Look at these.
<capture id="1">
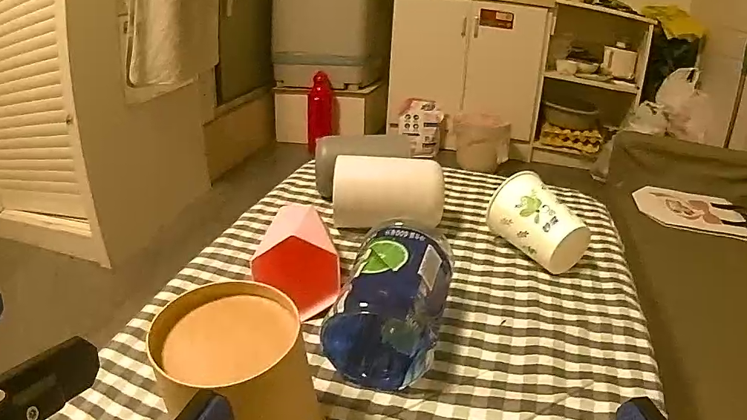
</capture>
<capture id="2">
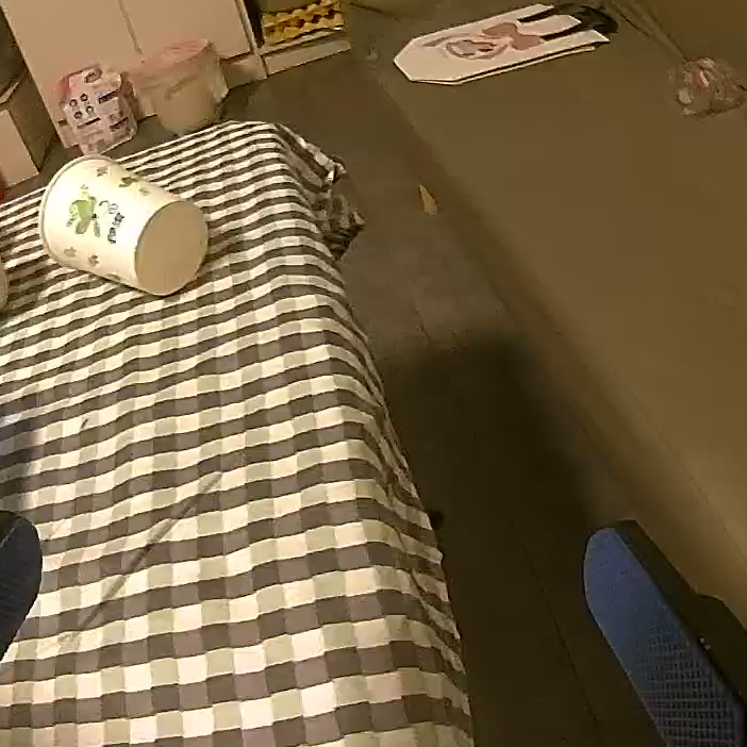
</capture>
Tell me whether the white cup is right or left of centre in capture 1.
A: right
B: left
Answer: A
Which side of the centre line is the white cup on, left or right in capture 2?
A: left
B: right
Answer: A
